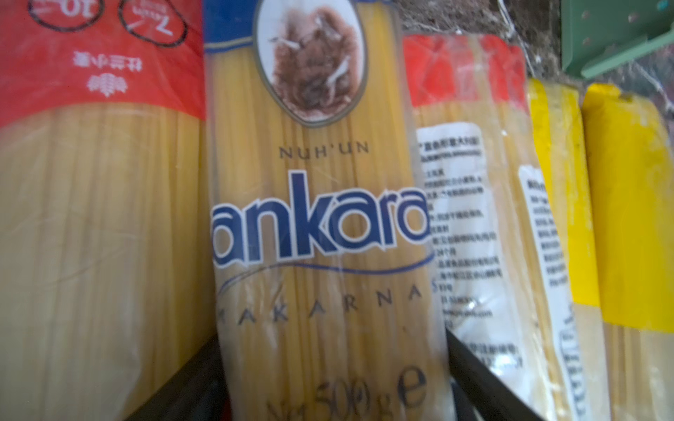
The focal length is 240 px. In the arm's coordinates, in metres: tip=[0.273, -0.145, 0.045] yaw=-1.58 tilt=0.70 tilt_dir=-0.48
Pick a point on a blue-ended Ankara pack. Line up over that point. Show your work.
Blue-ended Ankara pack: at (320, 218)
Going straight down, the gripper lands at: (328, 340)
Offset right in the picture: about -0.013 m
Offset up in the picture: about 0.043 m
Picture right, in the arm's axes = (cos(yaw), sin(yaw)) = (cos(-1.58), sin(-1.58)) = (-0.009, -1.000)
Picture up, in the arm's axes = (-sin(yaw), cos(yaw)) = (1.000, -0.009)
Move = offset right * picture right + offset up * picture up = -0.013 * (-0.009, -1.000) + 0.043 * (1.000, -0.009) = (0.043, 0.013) m
Target = tip + move = (0.273, -0.145) + (0.043, 0.013) = (0.316, -0.132) m
Length of the move = sqrt(0.043^2 + 0.013^2) = 0.045 m
Lined up already (within 0.02 m)? 0.045 >= 0.02, so no
